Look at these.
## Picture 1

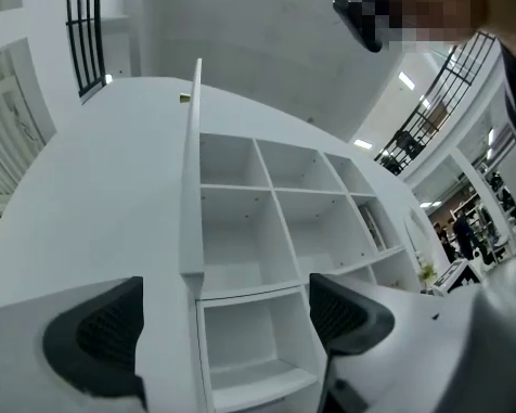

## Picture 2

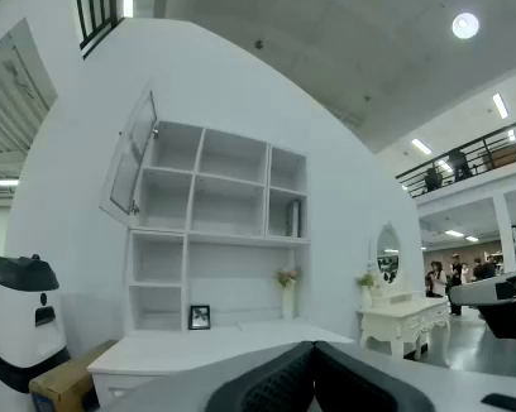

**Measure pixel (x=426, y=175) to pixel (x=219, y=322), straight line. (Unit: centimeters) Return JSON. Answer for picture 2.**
{"estimate_cm": 560.0}

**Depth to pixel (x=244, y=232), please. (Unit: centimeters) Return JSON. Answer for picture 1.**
{"estimate_cm": 72.9}

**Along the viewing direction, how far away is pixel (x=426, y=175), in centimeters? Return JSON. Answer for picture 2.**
{"estimate_cm": 382.2}

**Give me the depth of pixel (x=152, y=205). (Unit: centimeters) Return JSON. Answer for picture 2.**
{"estimate_cm": 119.9}

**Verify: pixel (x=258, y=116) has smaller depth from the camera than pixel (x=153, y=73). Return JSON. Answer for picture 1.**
{"estimate": true}

